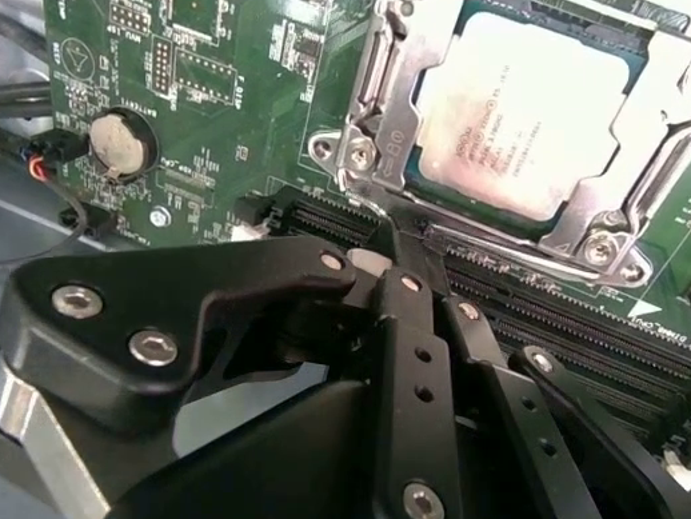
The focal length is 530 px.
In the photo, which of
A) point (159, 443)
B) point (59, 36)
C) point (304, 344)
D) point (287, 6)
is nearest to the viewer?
point (159, 443)

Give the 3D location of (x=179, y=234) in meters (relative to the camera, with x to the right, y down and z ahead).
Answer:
(-0.059, -0.009, 0.192)

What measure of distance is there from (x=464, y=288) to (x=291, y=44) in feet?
0.28

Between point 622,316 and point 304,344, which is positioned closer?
point 304,344

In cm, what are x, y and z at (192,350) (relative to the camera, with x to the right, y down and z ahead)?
(-2.1, 1.3, 7.3)

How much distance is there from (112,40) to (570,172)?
0.452 feet

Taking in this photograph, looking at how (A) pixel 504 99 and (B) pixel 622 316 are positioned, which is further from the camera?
(B) pixel 622 316

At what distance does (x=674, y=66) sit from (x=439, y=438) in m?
0.10

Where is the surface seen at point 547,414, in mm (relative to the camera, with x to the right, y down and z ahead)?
(36, 27, 91)

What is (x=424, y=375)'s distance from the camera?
0.09 meters

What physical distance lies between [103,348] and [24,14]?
0.571 feet

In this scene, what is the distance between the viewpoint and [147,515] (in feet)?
0.18

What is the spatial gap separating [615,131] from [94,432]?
0.12m

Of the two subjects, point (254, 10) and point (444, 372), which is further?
point (254, 10)

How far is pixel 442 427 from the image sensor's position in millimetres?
75

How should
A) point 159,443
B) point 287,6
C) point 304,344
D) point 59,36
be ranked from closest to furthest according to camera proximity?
point 159,443, point 304,344, point 287,6, point 59,36

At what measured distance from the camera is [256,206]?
15.7cm

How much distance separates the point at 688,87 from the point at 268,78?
0.10 meters

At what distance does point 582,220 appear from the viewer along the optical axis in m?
0.13

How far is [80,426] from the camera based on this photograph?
67mm

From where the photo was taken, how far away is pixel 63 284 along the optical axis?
0.07m

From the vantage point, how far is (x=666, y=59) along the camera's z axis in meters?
0.11

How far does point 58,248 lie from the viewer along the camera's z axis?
7.50 inches
